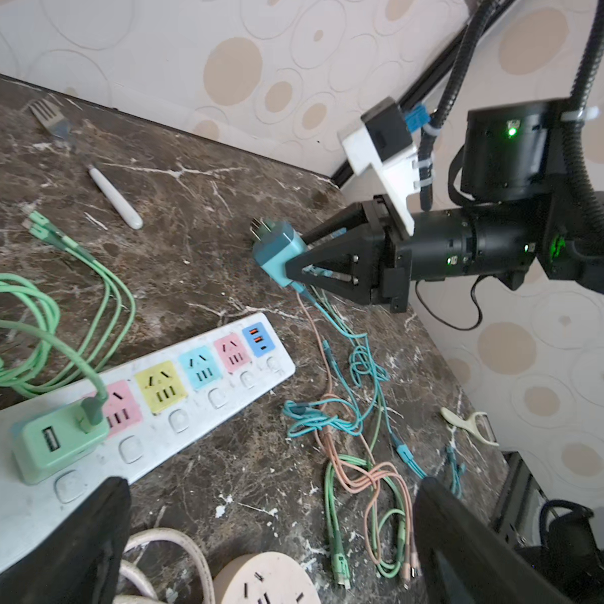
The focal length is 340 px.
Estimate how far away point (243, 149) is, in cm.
70.0
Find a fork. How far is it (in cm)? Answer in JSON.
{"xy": [45, 109], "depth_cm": 38.2}
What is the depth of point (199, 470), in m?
0.295
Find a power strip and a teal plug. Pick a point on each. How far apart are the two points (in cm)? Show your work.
Power strip: at (186, 386), depth: about 29.4 cm
Teal plug: at (280, 244), depth: about 30.4 cm
Difference in the image plane: about 14.3 cm
Depth difference = 30.4 - 29.4 = 1.0 cm
Straight-line distance = sqrt(difference in the image plane^2 + depth difference^2) = sqrt(14.3^2 + 1.0^2) = 14.3 cm
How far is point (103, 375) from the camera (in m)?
0.257
